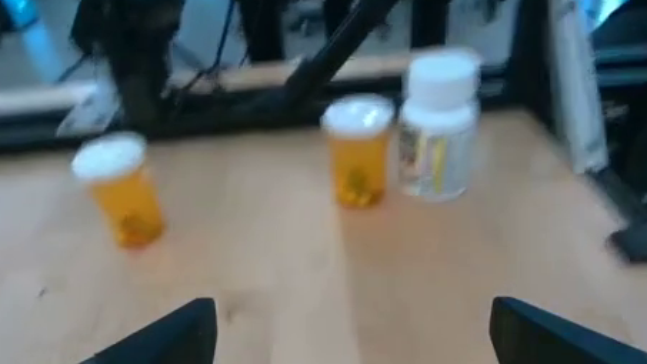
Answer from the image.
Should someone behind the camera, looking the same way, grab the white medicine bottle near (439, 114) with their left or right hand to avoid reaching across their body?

right

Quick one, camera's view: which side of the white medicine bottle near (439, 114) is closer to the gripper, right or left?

left

